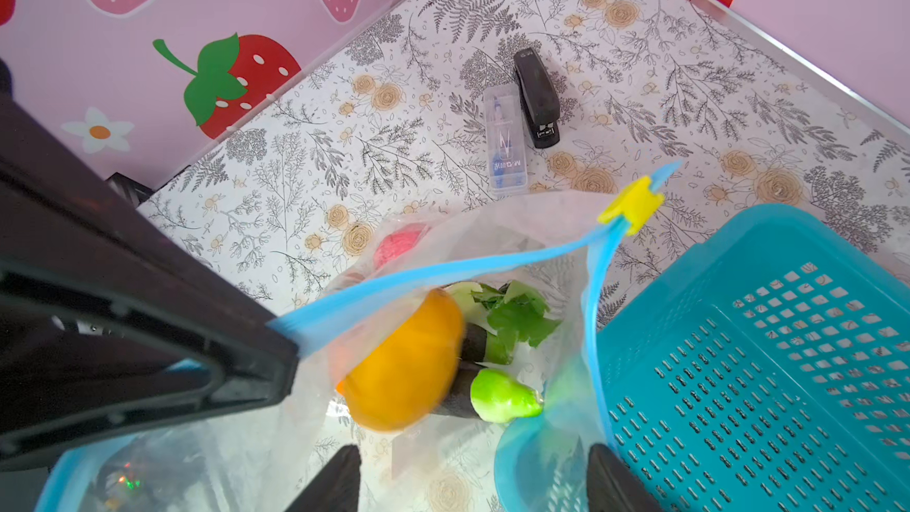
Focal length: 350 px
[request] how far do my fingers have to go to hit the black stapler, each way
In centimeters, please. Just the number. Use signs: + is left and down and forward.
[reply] [-7.3, -7.2, 33.4]
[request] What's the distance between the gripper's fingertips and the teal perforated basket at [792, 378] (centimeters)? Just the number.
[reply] 33.6
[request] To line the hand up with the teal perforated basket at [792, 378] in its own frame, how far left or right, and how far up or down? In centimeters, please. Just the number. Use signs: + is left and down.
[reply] [-27.0, 12.2]
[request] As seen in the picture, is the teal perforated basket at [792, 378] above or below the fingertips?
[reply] above
